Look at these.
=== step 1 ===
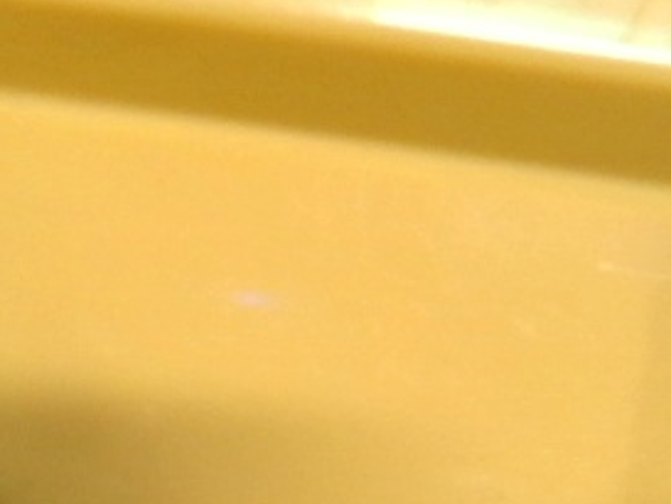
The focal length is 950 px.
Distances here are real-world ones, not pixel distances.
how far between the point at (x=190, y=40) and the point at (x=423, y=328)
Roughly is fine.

0.06 m

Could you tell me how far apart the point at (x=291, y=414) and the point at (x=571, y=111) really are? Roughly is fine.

0.06 m

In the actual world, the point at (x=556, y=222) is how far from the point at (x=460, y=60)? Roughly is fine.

0.04 m

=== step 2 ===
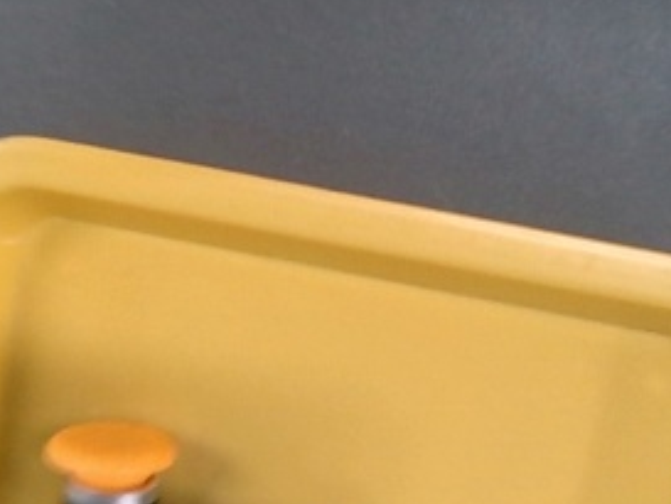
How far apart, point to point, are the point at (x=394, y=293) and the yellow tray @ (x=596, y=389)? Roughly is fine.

0.07 m

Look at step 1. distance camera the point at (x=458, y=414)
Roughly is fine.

0.16 m

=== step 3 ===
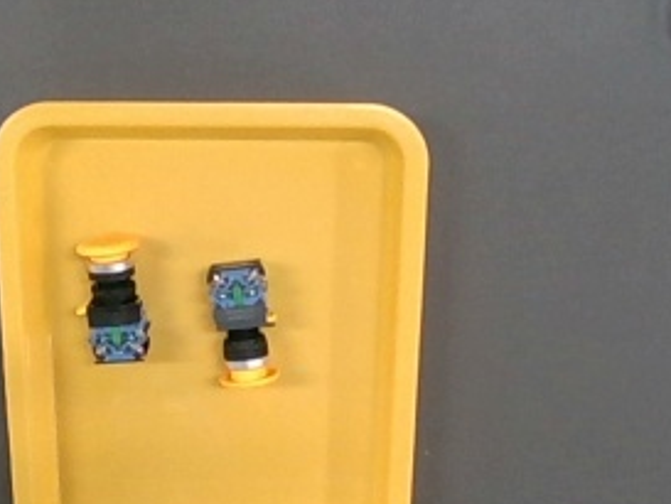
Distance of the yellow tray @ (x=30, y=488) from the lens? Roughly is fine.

0.61 m

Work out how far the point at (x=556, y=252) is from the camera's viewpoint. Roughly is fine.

0.63 m

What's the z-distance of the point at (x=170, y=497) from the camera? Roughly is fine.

0.64 m

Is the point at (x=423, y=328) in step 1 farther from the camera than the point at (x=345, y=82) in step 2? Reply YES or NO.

NO

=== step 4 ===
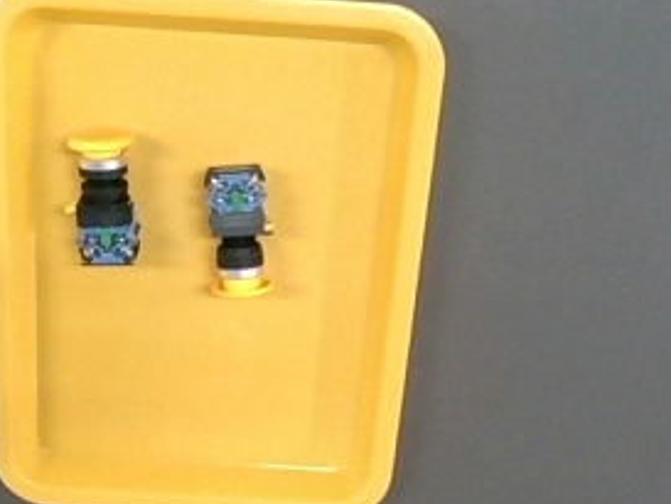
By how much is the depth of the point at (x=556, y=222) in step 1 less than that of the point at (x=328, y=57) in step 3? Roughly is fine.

0.44 m

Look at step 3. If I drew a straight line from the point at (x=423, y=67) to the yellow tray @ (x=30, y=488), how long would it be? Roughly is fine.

0.37 m

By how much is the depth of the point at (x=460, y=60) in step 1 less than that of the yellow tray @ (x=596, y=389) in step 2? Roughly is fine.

0.16 m

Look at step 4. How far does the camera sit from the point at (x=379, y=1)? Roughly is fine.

0.58 m

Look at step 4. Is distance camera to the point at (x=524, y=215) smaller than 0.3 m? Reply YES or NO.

NO

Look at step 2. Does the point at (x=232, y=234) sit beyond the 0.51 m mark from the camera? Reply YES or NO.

NO

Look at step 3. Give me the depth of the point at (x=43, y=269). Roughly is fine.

0.60 m

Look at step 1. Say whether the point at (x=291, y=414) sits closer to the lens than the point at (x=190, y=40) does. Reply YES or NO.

NO

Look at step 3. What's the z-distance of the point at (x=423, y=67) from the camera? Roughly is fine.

0.61 m

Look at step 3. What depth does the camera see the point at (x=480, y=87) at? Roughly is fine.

0.61 m

